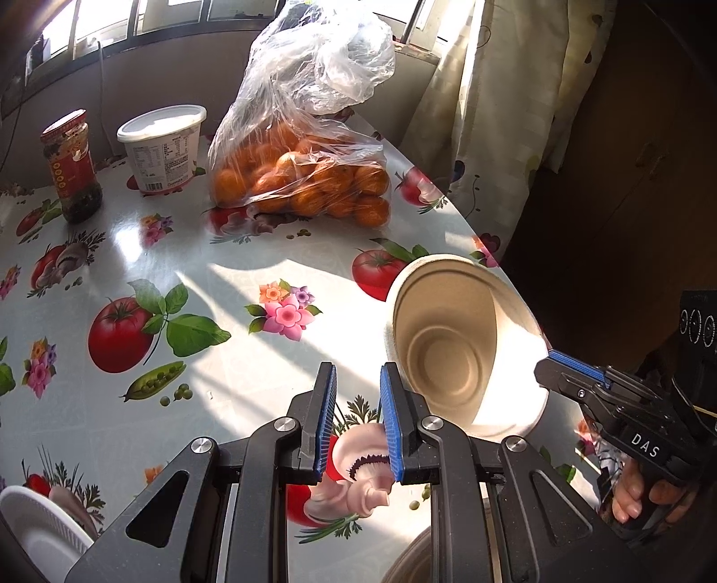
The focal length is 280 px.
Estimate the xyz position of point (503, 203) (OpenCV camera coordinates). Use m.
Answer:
(0.262, -0.173, 0.421)

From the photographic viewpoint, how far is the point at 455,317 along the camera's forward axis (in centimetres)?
19.7

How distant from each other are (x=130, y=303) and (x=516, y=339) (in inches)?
12.31

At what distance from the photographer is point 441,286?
0.186 m

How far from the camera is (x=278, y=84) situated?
196mm

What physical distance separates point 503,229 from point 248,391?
48.4 centimetres

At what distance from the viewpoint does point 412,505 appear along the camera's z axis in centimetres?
14.6

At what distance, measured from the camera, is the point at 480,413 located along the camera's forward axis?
6.61 inches

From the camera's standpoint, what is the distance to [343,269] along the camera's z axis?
25.4 centimetres

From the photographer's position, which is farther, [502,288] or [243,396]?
[502,288]

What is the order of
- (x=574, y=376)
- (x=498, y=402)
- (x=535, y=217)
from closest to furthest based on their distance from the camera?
(x=574, y=376) → (x=498, y=402) → (x=535, y=217)

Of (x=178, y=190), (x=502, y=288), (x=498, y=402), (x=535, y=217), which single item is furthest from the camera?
(x=535, y=217)

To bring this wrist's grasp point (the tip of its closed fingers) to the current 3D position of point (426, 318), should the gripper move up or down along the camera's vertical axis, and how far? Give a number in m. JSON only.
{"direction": "up", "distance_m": 0.022}

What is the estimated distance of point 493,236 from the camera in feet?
1.509

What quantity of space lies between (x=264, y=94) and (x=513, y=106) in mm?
385

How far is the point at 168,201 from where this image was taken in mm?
254

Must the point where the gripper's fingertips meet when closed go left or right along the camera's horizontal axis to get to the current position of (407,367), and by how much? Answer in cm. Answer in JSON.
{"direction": "right", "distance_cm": 3.5}

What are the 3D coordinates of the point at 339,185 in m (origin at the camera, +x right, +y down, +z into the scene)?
(-0.017, -0.117, 0.262)

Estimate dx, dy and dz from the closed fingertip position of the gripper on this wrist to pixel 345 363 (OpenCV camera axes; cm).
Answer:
(-0.8, 1.1, 6.9)

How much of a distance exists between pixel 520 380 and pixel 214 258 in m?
0.269

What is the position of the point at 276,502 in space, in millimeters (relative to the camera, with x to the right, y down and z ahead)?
(-19, 47, 50)

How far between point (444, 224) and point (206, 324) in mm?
282

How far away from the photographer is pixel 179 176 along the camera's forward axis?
262 mm

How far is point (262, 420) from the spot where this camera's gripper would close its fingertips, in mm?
80

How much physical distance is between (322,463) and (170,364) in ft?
0.495

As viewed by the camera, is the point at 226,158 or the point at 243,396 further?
the point at 226,158

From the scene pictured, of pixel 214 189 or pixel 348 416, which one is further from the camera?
pixel 214 189
